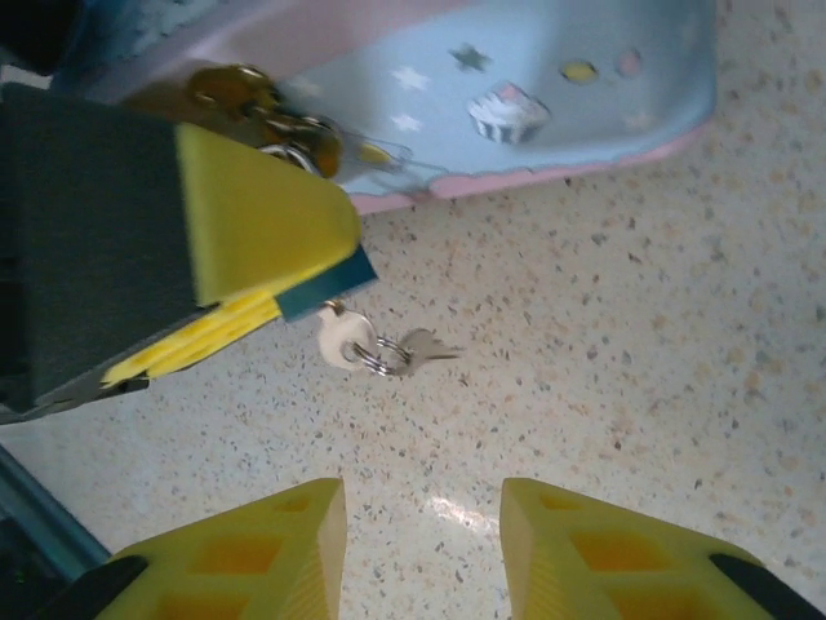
Input: The key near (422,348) doesn't move, so does the pale-blue cartoon tin box near (483,96) have to travel farther from the camera or closer to the camera to get to it?
Output: Farther.
Input: Which lateral direction increases the gripper's distance from the pale-blue cartoon tin box near (483,96)?
Output: Left.
Input: Within the camera frame, is the pale-blue cartoon tin box near (483,96) situated up or down from the key?
Output: Up.
